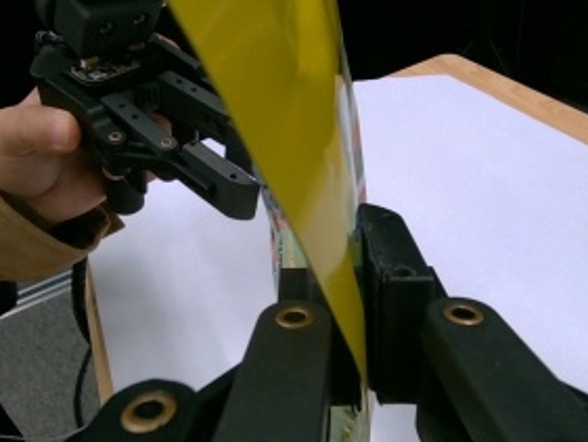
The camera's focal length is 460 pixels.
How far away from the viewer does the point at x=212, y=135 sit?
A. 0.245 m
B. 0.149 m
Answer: A.
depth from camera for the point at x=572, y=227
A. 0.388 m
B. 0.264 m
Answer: A.
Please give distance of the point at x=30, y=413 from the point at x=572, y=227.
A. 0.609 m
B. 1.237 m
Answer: B.
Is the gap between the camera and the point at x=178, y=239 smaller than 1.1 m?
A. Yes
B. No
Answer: A.
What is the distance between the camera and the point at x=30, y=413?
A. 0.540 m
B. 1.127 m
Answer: B.
